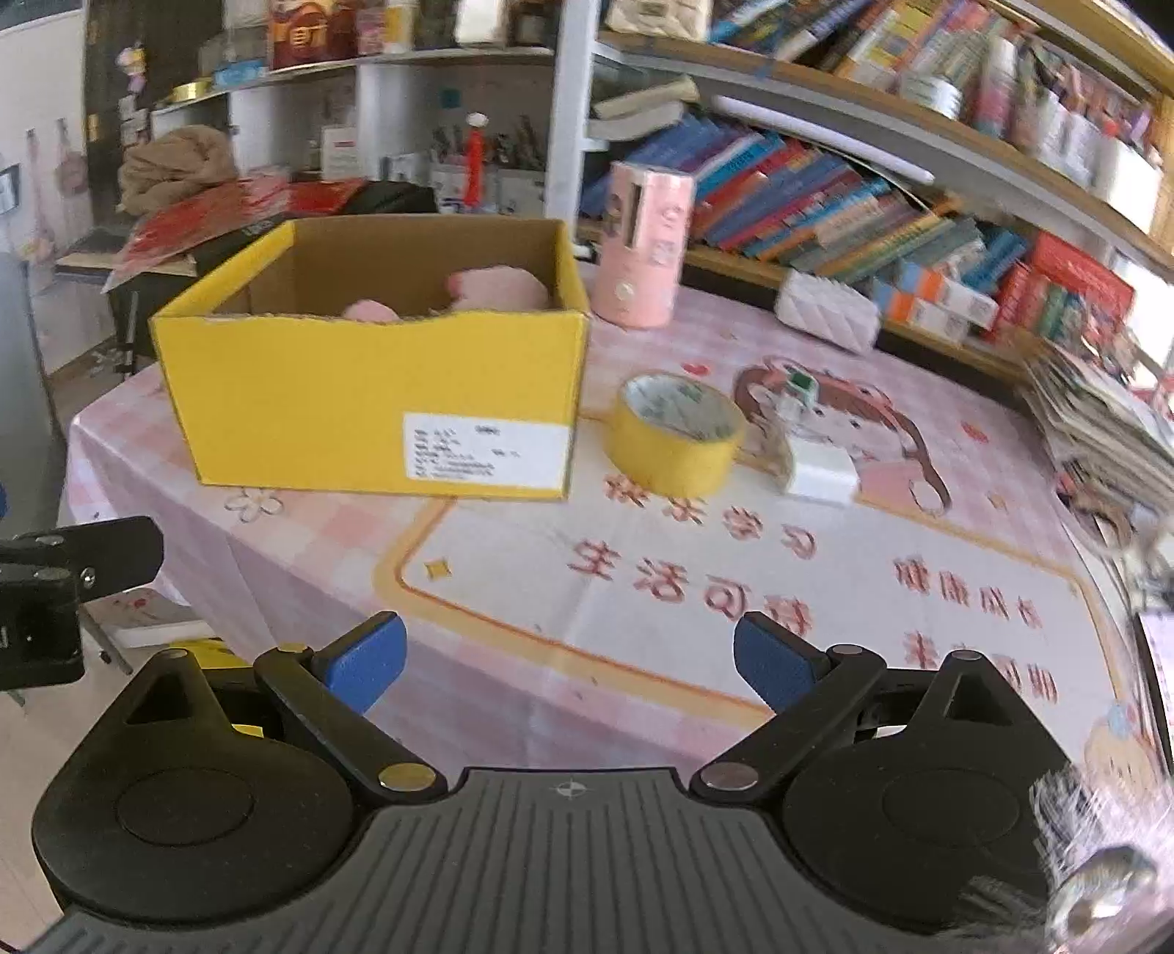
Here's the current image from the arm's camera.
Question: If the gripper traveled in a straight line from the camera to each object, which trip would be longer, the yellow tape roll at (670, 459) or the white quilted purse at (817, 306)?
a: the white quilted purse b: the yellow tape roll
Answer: a: the white quilted purse

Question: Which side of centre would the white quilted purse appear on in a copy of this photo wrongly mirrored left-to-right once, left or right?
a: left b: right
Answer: a: left

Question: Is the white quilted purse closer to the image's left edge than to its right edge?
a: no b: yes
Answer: a: no

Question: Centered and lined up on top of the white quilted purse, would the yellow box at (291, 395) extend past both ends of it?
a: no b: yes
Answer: b: yes

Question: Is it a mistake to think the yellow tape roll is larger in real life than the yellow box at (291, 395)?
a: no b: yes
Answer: b: yes

